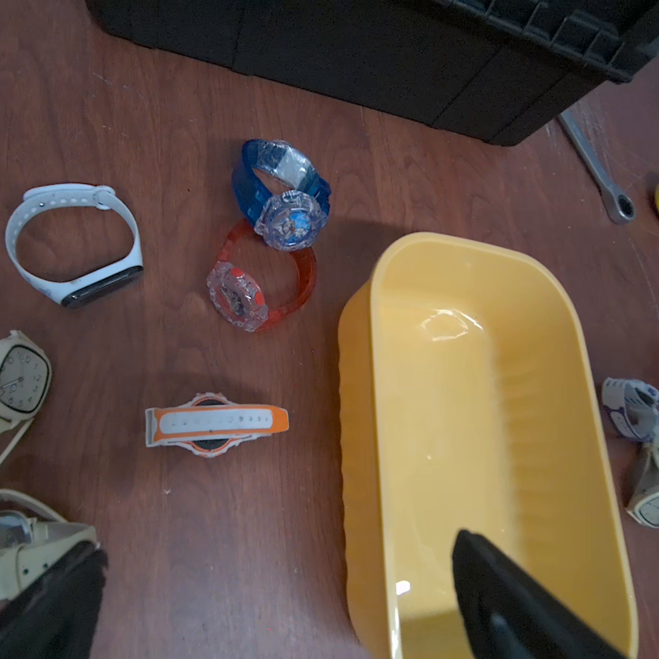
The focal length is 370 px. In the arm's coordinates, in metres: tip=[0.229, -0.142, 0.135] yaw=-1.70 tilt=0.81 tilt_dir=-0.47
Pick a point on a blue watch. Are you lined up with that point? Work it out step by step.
Blue watch: at (289, 218)
Where the gripper would land if lowered straight down: (212, 491)
Offset right in the picture ~ 0.031 m
Offset up in the picture ~ 0.143 m
Picture right, in the arm's axes = (cos(yaw), sin(yaw)) = (cos(-1.70), sin(-1.70)) = (-0.129, -0.992)
Picture up, in the arm's axes = (-sin(yaw), cos(yaw)) = (0.992, -0.129)
Move = offset right * picture right + offset up * picture up = 0.031 * (-0.129, -0.992) + 0.143 * (0.992, -0.129) = (0.138, -0.049) m
New position = tip + move = (0.229, -0.142) + (0.138, -0.049) = (0.367, -0.191) m
Length of the move = sqrt(0.138**2 + (-0.049)**2) = 0.146 m
Lined up (within 0.02 m)? 0.146 >= 0.02, so no
